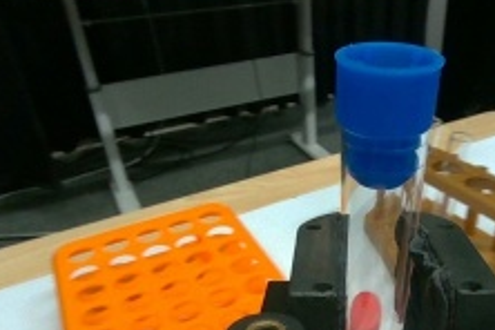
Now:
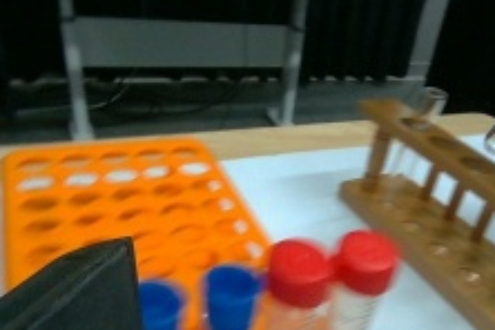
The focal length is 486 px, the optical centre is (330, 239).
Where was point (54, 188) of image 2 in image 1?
[101, 272]
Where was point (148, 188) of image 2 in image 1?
[182, 259]
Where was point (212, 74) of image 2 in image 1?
[233, 111]
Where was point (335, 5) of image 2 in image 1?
[340, 22]
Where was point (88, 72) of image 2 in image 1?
[120, 133]
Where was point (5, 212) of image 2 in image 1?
[62, 303]
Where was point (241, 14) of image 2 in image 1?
[251, 50]
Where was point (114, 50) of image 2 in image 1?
[140, 108]
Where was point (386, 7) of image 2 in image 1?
[390, 13]
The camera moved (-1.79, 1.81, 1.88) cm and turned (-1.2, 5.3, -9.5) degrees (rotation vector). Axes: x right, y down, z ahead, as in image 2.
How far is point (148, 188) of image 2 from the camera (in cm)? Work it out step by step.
Match in image 1: (182, 259)
Lens distortion: small
With the camera's turn undone = (182, 259) rotated by (1.2, -5.3, 9.5) degrees = (131, 220)
Shift in y = 220 − 188 = 32 px
Pixels from centre = 220 − 239 = -19 px
Depth = (focal length × move down − pixels from centre × move ahead) ÷ shift = (486 × 1.81 − (-19) × 1.88) ÷ 32 = (879.66 − (-35.72)) ÷ 32 = 915.38 ÷ 32 = 28.6 cm
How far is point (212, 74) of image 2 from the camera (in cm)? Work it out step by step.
Match in image 1: (233, 111)
Lens distortion: small
With the camera's turn undone = (233, 111) rotated by (1.2, -5.3, 9.5) degrees = (209, 79)
Shift in y = 79 − 74 = 5 px, too small to triangulate
Estimated depth ≈ 223.9 cm
